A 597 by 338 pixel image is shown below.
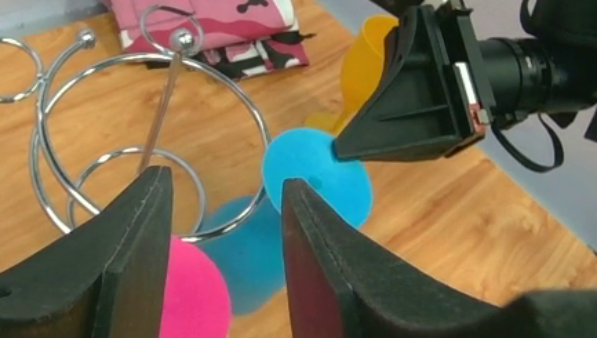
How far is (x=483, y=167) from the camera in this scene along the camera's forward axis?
0.842m

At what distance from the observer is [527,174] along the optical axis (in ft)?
2.988

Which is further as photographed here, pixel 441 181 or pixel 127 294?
pixel 441 181

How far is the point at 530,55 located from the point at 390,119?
0.109 m

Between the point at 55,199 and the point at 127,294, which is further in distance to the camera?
the point at 55,199

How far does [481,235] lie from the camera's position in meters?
0.762

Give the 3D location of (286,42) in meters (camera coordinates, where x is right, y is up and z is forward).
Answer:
(-0.018, 0.172, 0.797)

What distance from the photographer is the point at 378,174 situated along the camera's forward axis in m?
0.755

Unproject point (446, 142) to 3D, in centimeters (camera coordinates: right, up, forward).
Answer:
(9.3, 1.8, 39.4)

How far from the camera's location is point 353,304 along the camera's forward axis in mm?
74

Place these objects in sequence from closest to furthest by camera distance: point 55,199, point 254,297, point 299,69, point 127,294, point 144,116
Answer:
point 127,294, point 254,297, point 55,199, point 144,116, point 299,69

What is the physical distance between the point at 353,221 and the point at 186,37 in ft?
0.486

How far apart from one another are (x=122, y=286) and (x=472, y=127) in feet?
1.101

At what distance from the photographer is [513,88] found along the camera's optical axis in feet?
1.368

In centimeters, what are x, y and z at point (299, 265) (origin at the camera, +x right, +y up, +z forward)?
(0.0, -1.7, 10.8)

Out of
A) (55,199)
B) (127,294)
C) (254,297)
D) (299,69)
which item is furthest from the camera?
(299,69)

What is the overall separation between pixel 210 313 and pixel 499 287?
50.7 centimetres

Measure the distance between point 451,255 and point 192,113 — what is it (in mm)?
342

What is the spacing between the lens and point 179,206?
24.18 inches

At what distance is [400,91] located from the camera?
1.333 ft

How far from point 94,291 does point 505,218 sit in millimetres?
778

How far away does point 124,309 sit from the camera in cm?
8.3

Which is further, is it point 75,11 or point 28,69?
point 75,11
